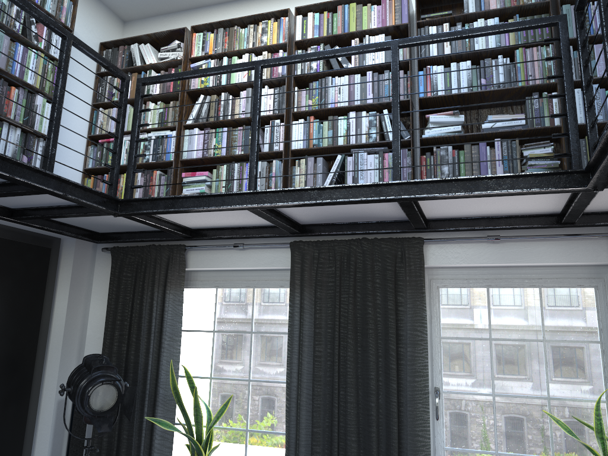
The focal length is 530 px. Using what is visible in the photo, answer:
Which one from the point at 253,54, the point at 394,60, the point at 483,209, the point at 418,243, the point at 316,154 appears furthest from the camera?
the point at 253,54

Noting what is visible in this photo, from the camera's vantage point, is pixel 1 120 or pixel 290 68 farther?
pixel 290 68

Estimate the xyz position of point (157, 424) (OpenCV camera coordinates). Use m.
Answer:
(-0.99, 1.47, 3.55)

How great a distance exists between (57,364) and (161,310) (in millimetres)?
892

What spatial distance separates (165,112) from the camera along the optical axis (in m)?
4.19

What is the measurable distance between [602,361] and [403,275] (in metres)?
1.28

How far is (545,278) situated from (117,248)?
3179 millimetres

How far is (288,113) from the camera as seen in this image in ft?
12.7

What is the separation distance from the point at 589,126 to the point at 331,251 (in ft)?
5.89

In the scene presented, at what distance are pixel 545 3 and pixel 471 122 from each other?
865mm

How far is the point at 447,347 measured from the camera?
11.5ft

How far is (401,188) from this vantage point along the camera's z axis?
9.00 ft

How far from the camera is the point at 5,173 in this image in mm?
2488

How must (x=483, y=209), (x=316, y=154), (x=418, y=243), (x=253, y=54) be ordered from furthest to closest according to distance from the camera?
(x=253, y=54) → (x=316, y=154) → (x=418, y=243) → (x=483, y=209)

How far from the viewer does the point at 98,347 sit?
13.7 feet

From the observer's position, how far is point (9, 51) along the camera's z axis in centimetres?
335

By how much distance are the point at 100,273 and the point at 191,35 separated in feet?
6.86

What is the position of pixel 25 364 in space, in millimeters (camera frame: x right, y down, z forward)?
(-2023, 1142, 3818)

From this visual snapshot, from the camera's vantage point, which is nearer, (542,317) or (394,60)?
(394,60)

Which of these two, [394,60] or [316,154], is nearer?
[394,60]

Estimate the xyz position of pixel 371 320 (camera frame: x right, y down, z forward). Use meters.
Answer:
(0.44, 0.74, 3.42)

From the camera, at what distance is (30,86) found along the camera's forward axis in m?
3.49

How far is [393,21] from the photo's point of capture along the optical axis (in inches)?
146
